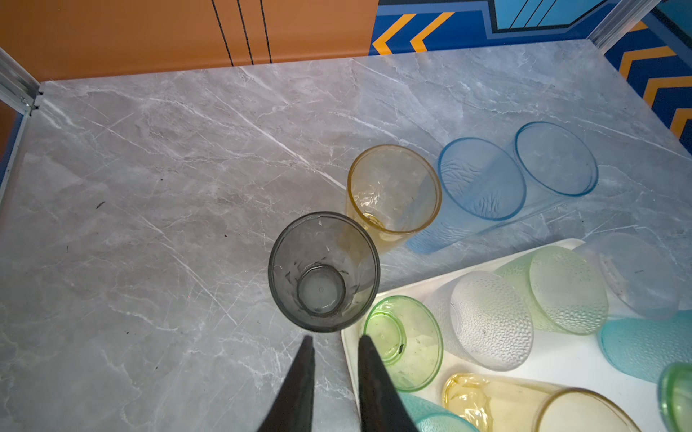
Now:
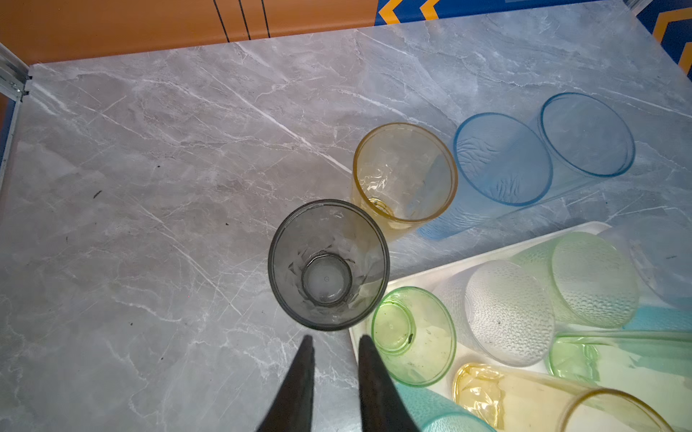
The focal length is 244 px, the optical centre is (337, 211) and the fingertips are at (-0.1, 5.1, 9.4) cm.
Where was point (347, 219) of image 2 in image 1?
[341, 231]
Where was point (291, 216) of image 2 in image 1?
[290, 227]
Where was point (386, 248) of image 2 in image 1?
[376, 256]
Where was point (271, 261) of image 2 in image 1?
[271, 268]
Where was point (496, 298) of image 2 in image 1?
[481, 308]
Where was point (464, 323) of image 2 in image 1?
[450, 331]
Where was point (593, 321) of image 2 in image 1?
[570, 329]
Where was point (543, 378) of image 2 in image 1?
[522, 381]
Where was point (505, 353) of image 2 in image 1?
[489, 360]
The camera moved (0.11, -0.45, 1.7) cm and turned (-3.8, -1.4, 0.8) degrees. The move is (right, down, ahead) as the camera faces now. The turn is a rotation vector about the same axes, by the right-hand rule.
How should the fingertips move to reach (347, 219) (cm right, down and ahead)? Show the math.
Same point in image 1: (341, 231)
Lens distortion: small
Corrected for the turn = (341, 231) rotated by (3.8, 1.4, -0.8) degrees = (347, 215)
Parallax in y = 215 - 219 = -4 px, too small to triangulate
Estimated depth ≈ 19.6 cm
Right of the camera = (x - centre x) · depth / focal length = (347 - 337) · 19.6 / 244 = 0.8 cm
Down from the camera = (y - centre y) · depth / focal length = (219 - 211) · 19.6 / 244 = 0.6 cm
From the fingertips = (right, down, depth) - fingertips = (0.8, 0.6, 19.6) - (-0.1, 5.1, 9.4) = (0.9, -4.5, 10.2) cm
Between the fingers? no
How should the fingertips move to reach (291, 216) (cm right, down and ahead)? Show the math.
Same point in image 1: (290, 227)
Lens distortion: small
Corrected for the turn = (290, 227) rotated by (3.8, 1.4, -0.8) degrees = (296, 211)
Parallax in x = 296 - 291 = 5 px, too small to triangulate
Estimated depth ≈ 17.7 cm
Right of the camera = (x - centre x) · depth / focal length = (291 - 337) · 17.7 / 244 = -3.3 cm
Down from the camera = (y - centre y) · depth / focal length = (216 - 211) · 17.7 / 244 = 0.4 cm
From the fingertips = (right, down, depth) - fingertips = (-3.3, 0.4, 17.7) - (-0.1, 5.1, 9.4) = (-3.2, -4.7, 8.3) cm
Between the fingers? no
